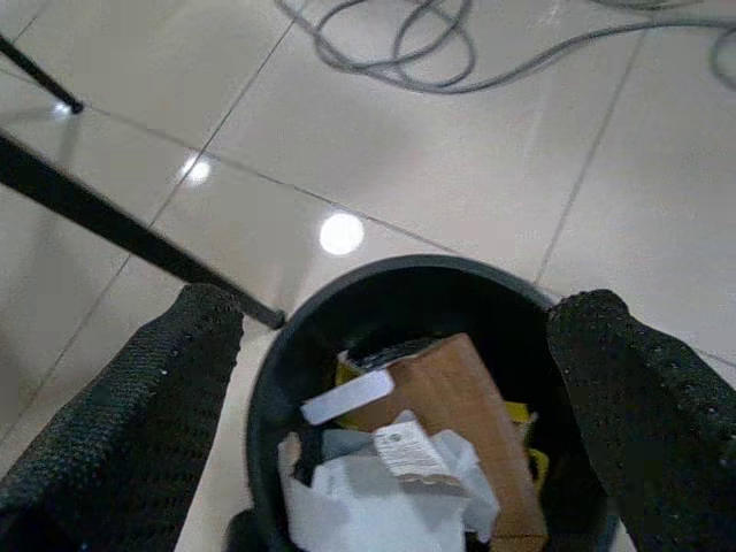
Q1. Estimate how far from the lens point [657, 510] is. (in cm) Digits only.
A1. 7

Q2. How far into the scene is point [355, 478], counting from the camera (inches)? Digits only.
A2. 16

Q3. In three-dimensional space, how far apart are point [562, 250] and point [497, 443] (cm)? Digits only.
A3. 32

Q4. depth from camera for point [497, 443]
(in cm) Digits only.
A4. 37

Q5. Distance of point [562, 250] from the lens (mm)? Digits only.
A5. 595

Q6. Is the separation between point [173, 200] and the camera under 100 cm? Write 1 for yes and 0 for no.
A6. 1

